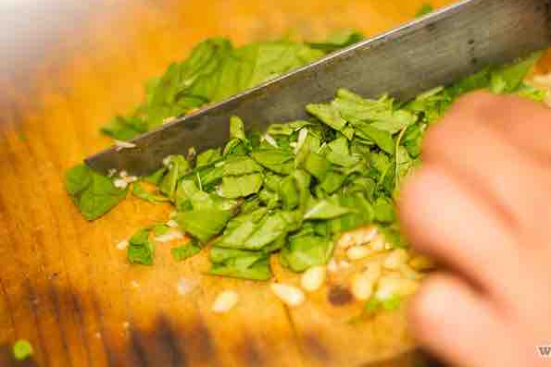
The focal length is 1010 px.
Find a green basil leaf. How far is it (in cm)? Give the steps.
Position in the image: (93, 191)
Edge pixels: (66, 174), (115, 205)
Size in pixels = √((115 − 66)² + (205 − 174)²) = 58 px
Actual size ≈ 2.2 cm
Depth = focal length × actual size ÷ size in pixels = 1010 × 2.2 ÷ 58 = 38.3 cm
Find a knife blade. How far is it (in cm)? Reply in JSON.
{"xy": [370, 67], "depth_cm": 37.2}
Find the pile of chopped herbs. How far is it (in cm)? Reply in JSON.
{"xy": [284, 158], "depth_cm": 36.1}
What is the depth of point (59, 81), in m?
0.421
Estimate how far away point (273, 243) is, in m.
0.345
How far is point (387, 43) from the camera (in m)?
0.366
